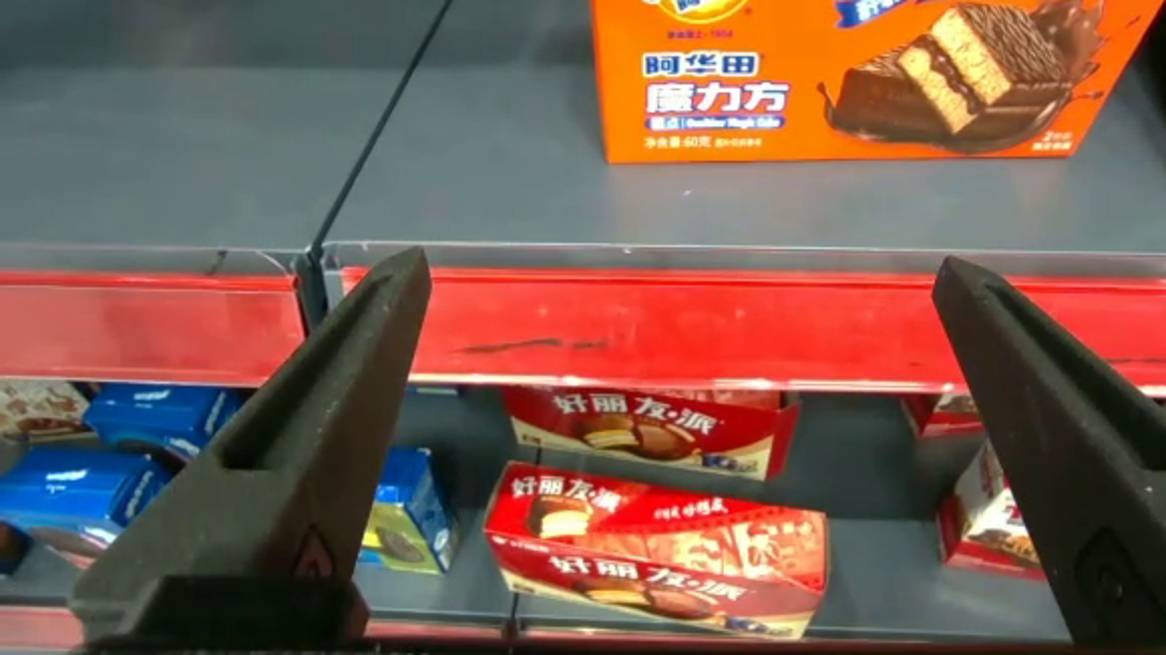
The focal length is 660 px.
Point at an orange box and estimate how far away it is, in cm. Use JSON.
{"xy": [885, 43], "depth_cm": 21.4}
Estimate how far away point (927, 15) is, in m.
0.207
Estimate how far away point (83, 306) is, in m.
0.225
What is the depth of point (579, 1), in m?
0.349
